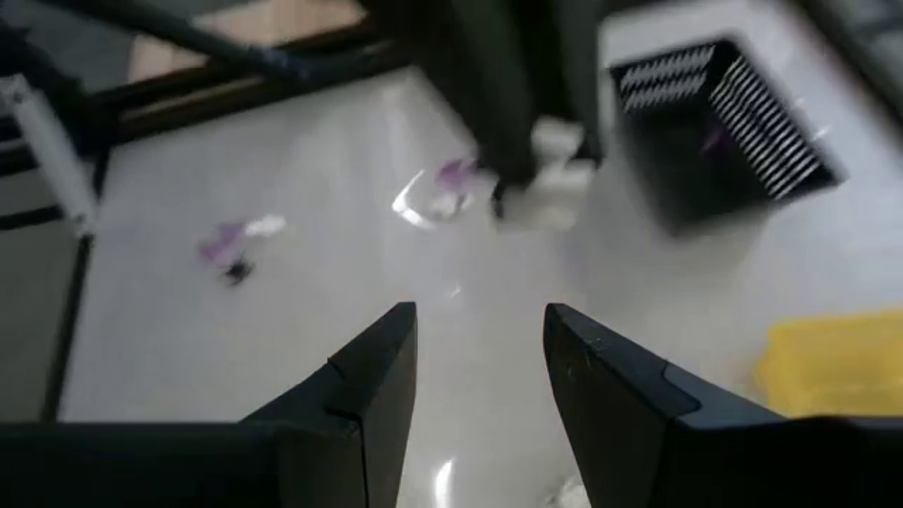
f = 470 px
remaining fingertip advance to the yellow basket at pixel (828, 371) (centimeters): 16.1
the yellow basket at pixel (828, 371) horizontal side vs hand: right
